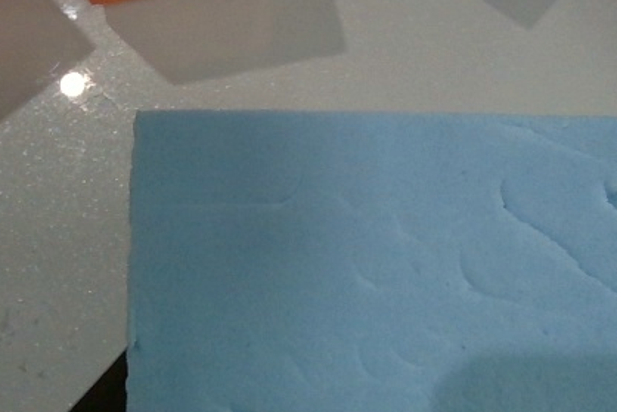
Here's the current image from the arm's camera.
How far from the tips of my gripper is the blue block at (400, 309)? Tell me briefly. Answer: From the fingertips, the distance to the blue block at (400, 309) comes to 4 cm.
